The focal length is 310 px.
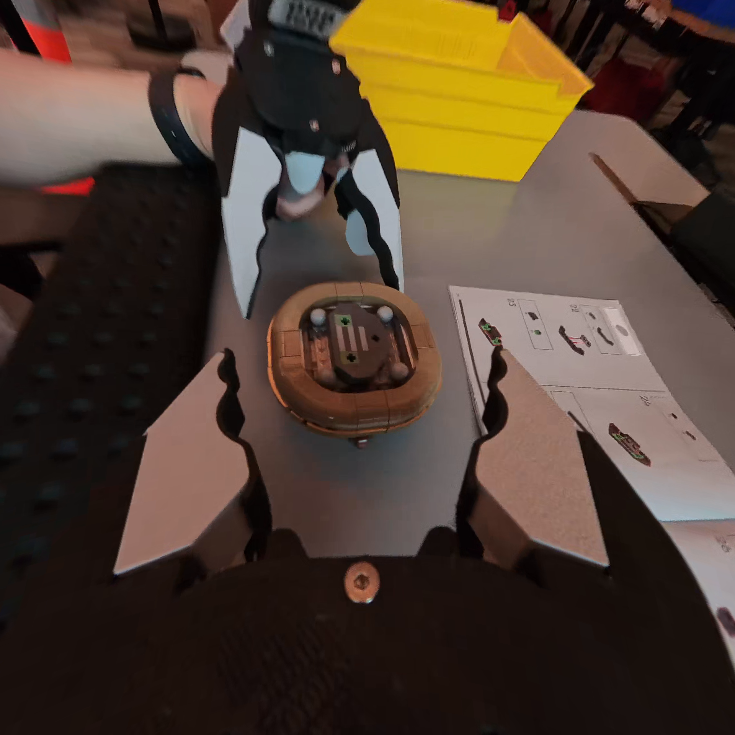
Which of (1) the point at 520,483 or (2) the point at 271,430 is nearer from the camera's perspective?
(1) the point at 520,483

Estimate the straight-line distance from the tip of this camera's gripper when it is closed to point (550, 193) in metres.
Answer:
0.394

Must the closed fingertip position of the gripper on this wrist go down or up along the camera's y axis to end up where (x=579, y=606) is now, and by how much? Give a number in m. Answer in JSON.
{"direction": "down", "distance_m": 0.052}

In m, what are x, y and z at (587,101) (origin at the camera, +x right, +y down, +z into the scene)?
(1.767, -2.136, 2.478)

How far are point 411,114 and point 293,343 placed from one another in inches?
11.66

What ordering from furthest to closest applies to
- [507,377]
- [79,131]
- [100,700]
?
[79,131] > [507,377] > [100,700]

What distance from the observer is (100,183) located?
0.247m

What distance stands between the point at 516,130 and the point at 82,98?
39.1 centimetres

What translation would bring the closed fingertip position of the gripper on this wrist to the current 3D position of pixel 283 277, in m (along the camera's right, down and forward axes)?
(-0.068, -0.061, 0.102)

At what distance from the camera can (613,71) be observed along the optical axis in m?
2.287

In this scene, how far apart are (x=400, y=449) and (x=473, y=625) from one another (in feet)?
0.509

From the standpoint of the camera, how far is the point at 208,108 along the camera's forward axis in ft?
0.750

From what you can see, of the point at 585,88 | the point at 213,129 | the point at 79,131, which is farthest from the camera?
the point at 585,88

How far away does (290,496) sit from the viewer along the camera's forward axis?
176 mm

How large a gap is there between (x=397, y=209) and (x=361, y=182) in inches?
1.18

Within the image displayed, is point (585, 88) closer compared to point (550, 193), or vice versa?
point (585, 88)

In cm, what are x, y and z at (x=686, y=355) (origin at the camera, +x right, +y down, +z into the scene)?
(29.4, -1.1, 28.4)

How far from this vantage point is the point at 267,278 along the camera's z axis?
25.2 centimetres

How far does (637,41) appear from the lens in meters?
2.625

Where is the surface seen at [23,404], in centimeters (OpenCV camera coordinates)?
(-17.6, 1.9, 15.8)

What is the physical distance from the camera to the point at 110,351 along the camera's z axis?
179mm

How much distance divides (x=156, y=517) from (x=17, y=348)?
0.625ft

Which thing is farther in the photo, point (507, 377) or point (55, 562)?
point (507, 377)

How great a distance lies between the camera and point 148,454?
7.8 cm

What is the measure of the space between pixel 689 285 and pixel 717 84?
7.210 feet

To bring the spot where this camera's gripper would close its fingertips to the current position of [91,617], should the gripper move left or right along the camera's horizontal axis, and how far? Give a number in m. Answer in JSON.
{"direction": "left", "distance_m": 0.043}

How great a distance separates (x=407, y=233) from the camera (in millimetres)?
308
